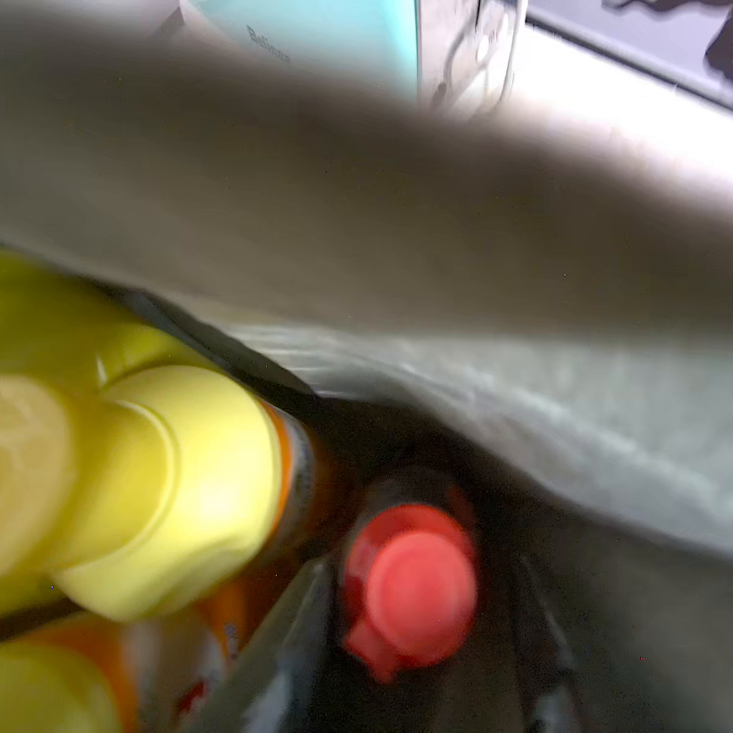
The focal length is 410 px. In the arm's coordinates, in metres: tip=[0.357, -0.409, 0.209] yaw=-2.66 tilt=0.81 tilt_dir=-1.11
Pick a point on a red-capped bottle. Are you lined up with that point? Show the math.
Red-capped bottle: pixel (412, 583)
Spot straight below the gripper: (419, 583)
Error right in the picture ≈ -0.002 m
Error up in the picture ≈ 0.003 m
Picture right, in the arm's axes = (cos(yaw), sin(yaw)) = (cos(-2.66), sin(-2.66)) = (-0.886, -0.463)
Picture up, in the arm's axes = (-sin(yaw), cos(yaw)) = (0.463, -0.886)
Move = error right × picture right + error up × picture up = -0.002 × (-0.886, -0.463) + 0.003 × (0.463, -0.886) = (0.003, -0.002) m
New position = tip + move = (0.357, -0.409) + (0.003, -0.002) = (0.360, -0.411) m
Length of the move = √(0.003² + (-0.002)²) = 0.004 m
Lined up (within 0.02 m)? 0.004 < 0.02, so yes
